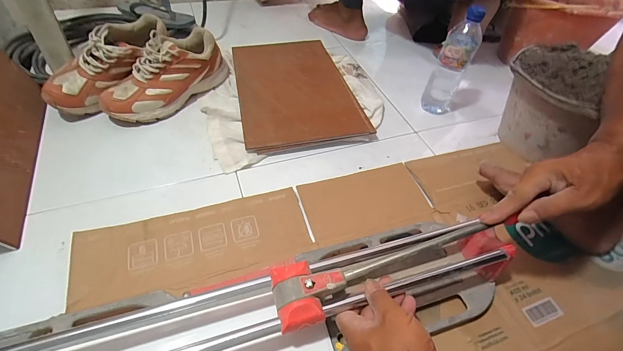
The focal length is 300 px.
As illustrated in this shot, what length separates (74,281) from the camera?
40.7cm

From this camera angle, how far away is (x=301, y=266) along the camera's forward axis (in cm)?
34.9

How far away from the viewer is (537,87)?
1.734 ft

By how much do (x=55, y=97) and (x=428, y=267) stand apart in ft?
2.394

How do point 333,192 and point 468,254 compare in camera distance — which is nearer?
point 468,254

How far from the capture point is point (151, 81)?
61.0 cm

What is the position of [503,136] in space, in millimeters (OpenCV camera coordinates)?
(425, -86, 669)

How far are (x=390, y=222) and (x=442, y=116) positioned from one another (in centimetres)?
34.7

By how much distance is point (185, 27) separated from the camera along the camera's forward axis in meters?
0.864

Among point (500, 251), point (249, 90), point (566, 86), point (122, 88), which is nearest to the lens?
point (500, 251)

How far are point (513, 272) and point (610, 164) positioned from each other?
21.9 cm

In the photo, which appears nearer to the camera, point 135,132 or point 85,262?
point 85,262

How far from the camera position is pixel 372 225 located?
1.654 feet

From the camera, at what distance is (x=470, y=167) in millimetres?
609

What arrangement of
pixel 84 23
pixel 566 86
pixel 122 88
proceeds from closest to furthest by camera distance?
pixel 566 86, pixel 122 88, pixel 84 23

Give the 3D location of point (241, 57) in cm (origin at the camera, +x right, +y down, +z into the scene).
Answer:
(-18.4, -30.9, 79.6)

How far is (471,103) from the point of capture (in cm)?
76.6

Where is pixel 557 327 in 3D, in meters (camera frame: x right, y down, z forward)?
(0.341, 0.211, 0.419)

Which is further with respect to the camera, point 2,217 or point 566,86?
point 566,86

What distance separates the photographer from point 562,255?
1.618ft

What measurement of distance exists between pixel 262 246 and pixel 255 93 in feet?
1.244

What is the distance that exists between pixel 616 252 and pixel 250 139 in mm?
669
